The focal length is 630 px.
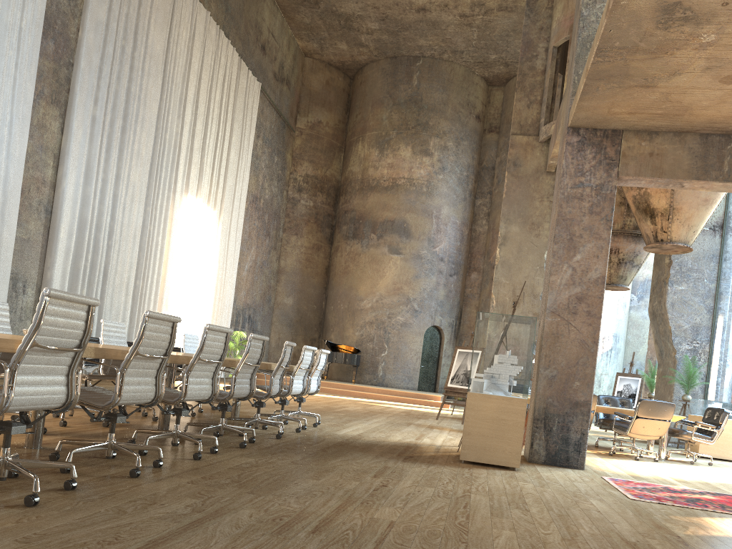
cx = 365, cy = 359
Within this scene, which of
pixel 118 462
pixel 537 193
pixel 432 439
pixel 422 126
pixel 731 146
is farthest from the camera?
pixel 422 126

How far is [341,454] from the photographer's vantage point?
19.3ft

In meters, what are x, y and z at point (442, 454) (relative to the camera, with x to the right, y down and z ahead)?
(0.85, 1.04, 6.91)

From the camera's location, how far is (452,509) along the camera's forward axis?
402cm

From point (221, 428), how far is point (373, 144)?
17840 mm

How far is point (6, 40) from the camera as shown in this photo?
8.96 metres

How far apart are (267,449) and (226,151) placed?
12763mm

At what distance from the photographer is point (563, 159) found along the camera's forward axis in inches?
283

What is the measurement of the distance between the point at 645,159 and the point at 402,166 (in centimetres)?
1490

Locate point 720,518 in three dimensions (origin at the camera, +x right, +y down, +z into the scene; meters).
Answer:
(2.76, 1.24, 4.89)

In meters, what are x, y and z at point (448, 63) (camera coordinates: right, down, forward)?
(2.80, -10.04, 21.29)

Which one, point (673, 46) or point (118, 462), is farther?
point (673, 46)

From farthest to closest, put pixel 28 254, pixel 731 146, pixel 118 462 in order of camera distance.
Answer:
pixel 28 254 → pixel 731 146 → pixel 118 462

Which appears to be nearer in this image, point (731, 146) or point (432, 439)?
point (731, 146)

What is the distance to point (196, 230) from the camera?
15.2m

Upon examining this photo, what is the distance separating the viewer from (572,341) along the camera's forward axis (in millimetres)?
7082

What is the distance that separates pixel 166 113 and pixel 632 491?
1209 centimetres

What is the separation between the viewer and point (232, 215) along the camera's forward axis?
1726 cm

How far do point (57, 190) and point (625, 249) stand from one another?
1250 centimetres

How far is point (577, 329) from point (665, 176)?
1945 mm

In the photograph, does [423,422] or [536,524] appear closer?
[536,524]

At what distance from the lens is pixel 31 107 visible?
964cm

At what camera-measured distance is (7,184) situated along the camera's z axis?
9.29 metres
